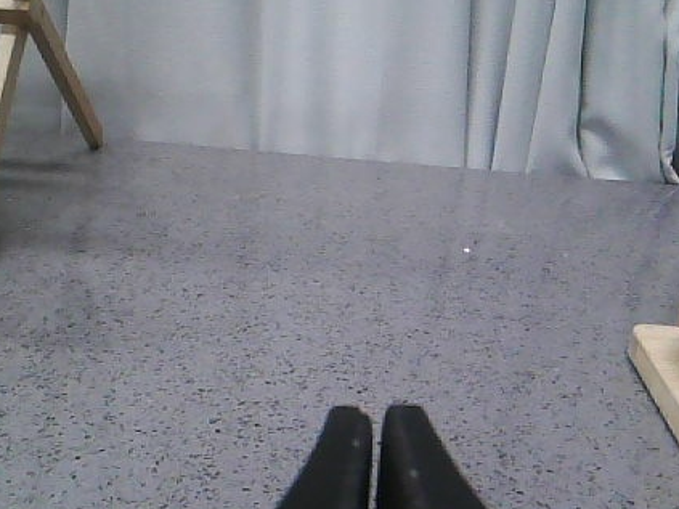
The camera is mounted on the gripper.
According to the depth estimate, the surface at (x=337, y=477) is 9.0 centimeters from the camera.
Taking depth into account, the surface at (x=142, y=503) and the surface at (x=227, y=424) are 5.7 centimeters apart.
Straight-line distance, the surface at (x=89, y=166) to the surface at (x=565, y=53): 41.6 centimeters.
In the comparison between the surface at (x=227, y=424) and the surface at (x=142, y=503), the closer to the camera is the surface at (x=142, y=503).
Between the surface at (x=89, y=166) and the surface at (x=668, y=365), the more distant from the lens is the surface at (x=89, y=166).
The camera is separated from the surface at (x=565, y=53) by 68.3 centimeters.
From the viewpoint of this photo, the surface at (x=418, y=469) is 9.2 centimeters away.
